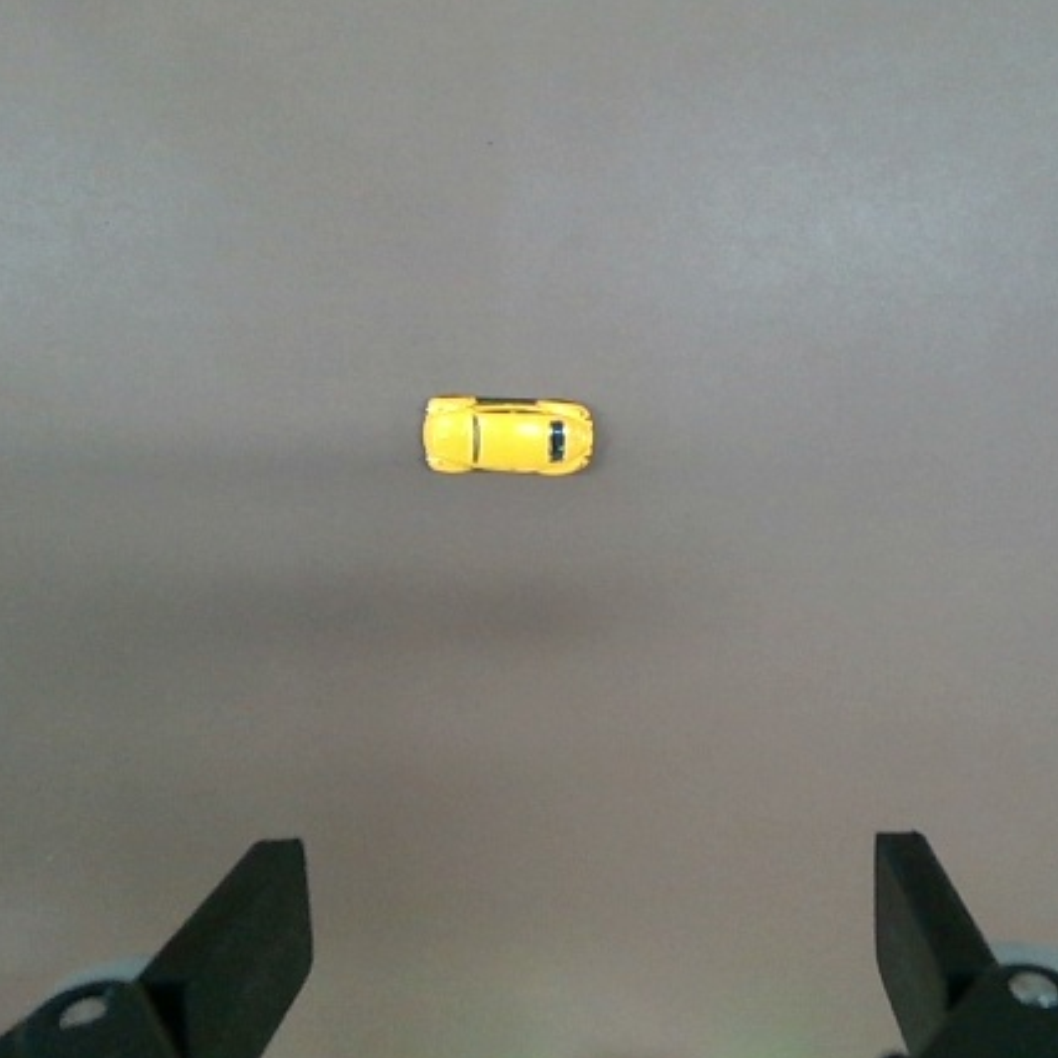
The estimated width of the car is 4 cm.
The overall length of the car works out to 10 cm.
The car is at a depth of 57 cm.
